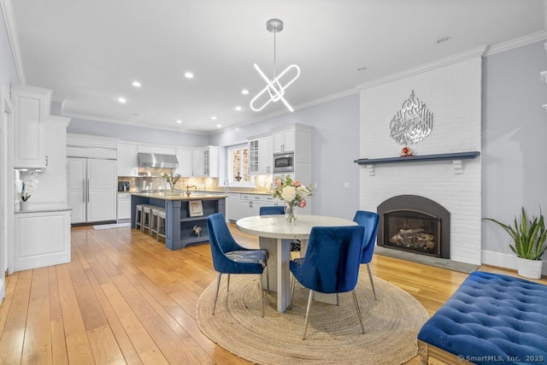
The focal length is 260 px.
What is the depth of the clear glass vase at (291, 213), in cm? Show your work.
Endpoints: (289, 203), (291, 223)
True span ≈ 20.7 cm
Apparent span = √((291 − 289)² + (223 − 203)²) = 20 px
Distance from the camera = focal length × true span / apparent span = 260 × 20.7 / 20 = 269.1 cm
